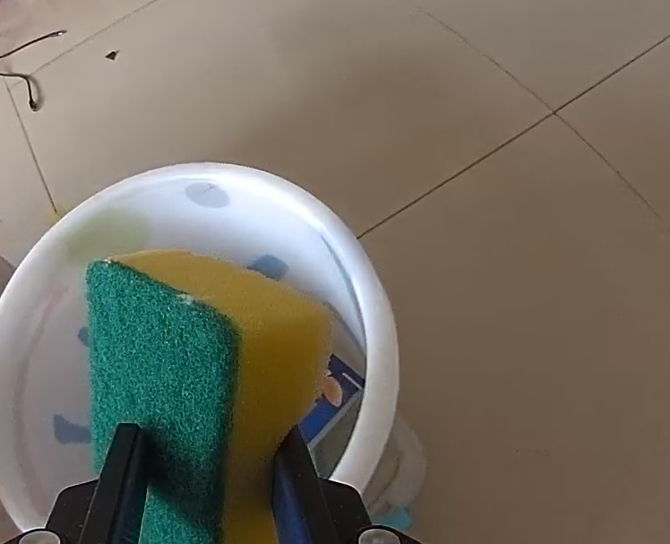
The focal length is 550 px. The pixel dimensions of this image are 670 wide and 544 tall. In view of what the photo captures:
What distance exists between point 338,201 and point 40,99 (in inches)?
20.10

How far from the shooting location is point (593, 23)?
0.721 m

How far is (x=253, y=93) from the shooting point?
69.2cm

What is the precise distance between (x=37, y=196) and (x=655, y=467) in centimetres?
79.1

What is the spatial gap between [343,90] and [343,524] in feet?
2.153

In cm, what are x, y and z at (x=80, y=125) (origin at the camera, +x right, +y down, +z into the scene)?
(-35.2, -21.5, 70.2)

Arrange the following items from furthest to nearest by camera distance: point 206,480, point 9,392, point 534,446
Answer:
point 534,446 → point 9,392 → point 206,480

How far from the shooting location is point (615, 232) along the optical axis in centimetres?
56.2

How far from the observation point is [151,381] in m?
0.106

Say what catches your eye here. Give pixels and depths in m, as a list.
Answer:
- white bin [18,315]: 0.232 m

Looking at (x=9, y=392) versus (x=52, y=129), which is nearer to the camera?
(x=9, y=392)

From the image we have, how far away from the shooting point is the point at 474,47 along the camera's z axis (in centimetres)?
70.4

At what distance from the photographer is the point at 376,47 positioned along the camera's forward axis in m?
0.715

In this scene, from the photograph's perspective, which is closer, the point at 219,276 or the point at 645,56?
the point at 219,276

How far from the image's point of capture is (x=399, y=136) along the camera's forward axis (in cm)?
63.9

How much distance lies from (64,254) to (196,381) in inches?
7.29

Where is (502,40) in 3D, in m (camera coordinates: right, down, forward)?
(0.248, -0.320, 0.708)

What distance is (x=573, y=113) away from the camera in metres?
0.640
